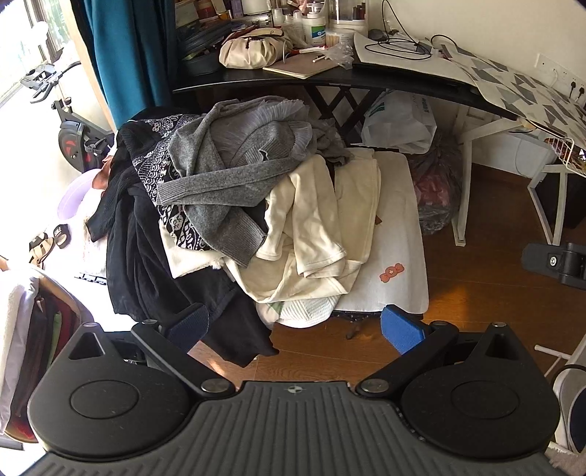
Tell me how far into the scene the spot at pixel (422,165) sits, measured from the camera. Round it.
42 inches
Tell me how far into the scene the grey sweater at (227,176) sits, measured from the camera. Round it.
19 inches
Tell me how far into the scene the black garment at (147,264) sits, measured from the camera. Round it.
20 inches
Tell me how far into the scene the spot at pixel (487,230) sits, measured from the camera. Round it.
46 inches
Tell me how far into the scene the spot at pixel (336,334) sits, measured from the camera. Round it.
38 inches
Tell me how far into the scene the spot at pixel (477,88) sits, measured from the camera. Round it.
23 inches
